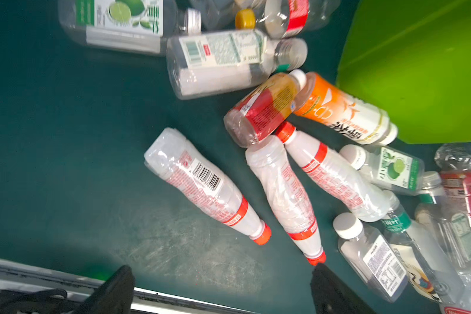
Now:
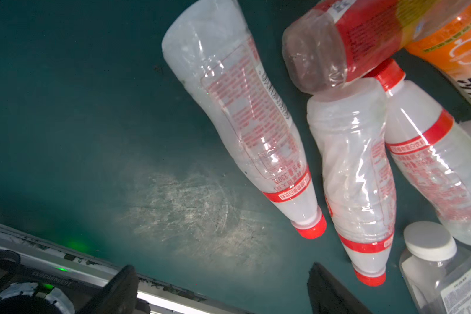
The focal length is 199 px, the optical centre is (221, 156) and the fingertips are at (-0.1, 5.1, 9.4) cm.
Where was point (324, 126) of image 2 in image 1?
[255, 165]
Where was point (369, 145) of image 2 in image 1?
[280, 171]
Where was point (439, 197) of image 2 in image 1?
[338, 194]
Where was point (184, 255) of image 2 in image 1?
[183, 269]
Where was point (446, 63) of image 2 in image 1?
[316, 118]
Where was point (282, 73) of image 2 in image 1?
[229, 137]
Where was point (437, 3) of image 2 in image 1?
[296, 95]
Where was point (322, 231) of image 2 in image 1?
[268, 237]
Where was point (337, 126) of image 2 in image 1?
[261, 164]
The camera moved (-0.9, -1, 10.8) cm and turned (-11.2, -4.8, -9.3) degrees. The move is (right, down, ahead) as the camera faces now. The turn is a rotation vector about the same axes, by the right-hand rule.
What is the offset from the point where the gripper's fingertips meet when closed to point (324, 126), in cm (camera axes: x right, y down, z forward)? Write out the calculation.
Same point in image 1: (255, 165)
Lens distortion: small
With the camera's turn undone = (255, 165) rotated by (11.2, 4.8, 9.3) degrees = (274, 133)
Parallax in x = 274 − 324 = -50 px
Pixels from centre = 274 − 221 = 53 px
Depth = (focal length × move right − pixels from centre × move ahead) / parallax = (199 × (-0.9) − 53 × 10.8) / (-50) = (-179.1 − 572.4) / (-50) = -751.5 / (-50) = 15.0 cm
Right of the camera ≈ 7.8 cm
Down from the camera ≈ -2.1 cm
From the fingertips = (right, down, depth) − fingertips = (7.8, -2.1, 15.0) − (-0.1, 5.1, 9.4) = (7.9, -7.2, 5.6) cm
Between the fingers? no
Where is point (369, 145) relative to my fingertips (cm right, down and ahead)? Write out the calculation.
Same point in image 1: (280, 171)
Lens distortion: small
With the camera's turn undone = (280, 171) rotated by (11.2, 4.8, 9.3) degrees = (298, 143)
Parallax in x = 298 − 369 = -71 px
Pixels from centre = 298 − 221 = 77 px
Depth = (focal length × move right − pixels from centre × move ahead) / parallax = (199 × (-0.9) − 77 × 10.8) / (-71) = (-179.1 − 831.6) / (-71) = -1010.7 / (-71) = 14.2 cm
Right of the camera = (x − centre x) × depth / focal length = (369 − 221) × 14.2 / 199 = 10.6 cm
Down from the camera = (y − centre y) × depth / focal length = (145 − 156) × 14.2 / 199 = -0.8 cm
From the fingertips = (right, down, depth) − fingertips = (10.6, -0.8, 14.2) − (-0.1, 5.1, 9.4) = (10.7, -5.9, 4.8) cm
Between the fingers? no
